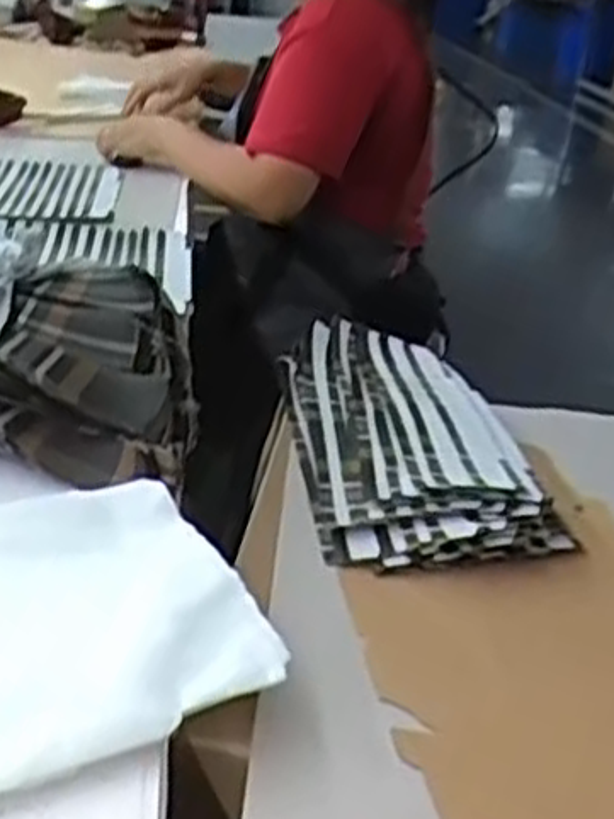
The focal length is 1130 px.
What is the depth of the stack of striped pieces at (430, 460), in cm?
80.2
